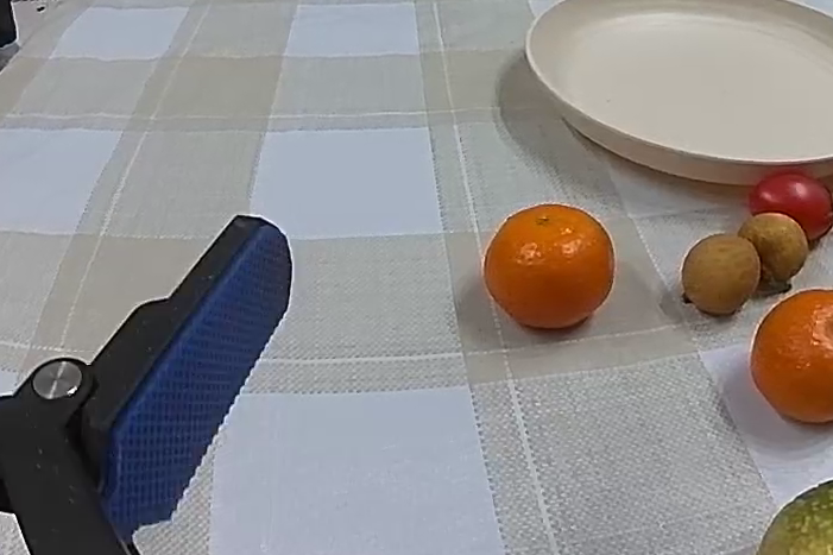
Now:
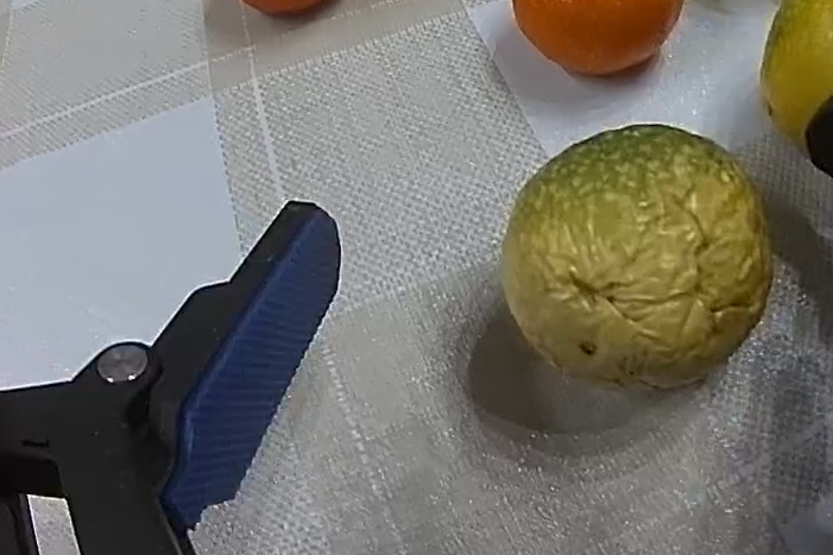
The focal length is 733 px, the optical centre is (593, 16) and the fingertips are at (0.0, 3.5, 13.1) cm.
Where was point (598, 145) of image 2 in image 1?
out of view
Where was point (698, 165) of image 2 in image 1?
out of view
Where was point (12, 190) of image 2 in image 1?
[258, 414]
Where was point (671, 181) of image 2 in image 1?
out of view
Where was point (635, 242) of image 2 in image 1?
out of view
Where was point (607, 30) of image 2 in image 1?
[830, 393]
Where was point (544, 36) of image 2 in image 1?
[776, 390]
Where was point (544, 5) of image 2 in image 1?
[786, 369]
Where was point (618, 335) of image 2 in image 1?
out of view
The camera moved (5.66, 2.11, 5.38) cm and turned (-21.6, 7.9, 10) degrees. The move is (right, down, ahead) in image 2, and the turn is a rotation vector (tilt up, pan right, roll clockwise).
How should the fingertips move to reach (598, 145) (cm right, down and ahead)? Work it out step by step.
Match in image 1: out of view, so can't triangulate
Depth by eye ≈ 14.1 cm
Right of the camera = (x - centre x) * depth / focal length = (598 - 593) * 14.1 / 733 = 0.1 cm
Down from the camera = (y - centre y) * depth / focal length = (145 - 16) * 14.1 / 733 = 2.5 cm
Offset = (right, down, depth) - fingertips = (0.1, 2.5, 14.1) - (0.0, 3.5, 13.1) = (0.1, -1.0, 1.0) cm
Would the fingertips close on that exact spot? maybe
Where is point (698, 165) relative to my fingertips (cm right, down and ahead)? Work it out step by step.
Match in image 1: out of view, so can't triangulate
Depth by eye ≈ 13.4 cm
Right of the camera = (x - centre x) * depth / focal length = (698 - 593) * 13.4 / 733 = 1.9 cm
Down from the camera = (y - centre y) * depth / focal length = (165 - 16) * 13.4 / 733 = 2.7 cm
Offset = (right, down, depth) - fingertips = (1.9, 2.7, 13.4) - (0.0, 3.5, 13.1) = (1.9, -0.8, 0.3) cm
Would the fingertips close on that exact spot? yes
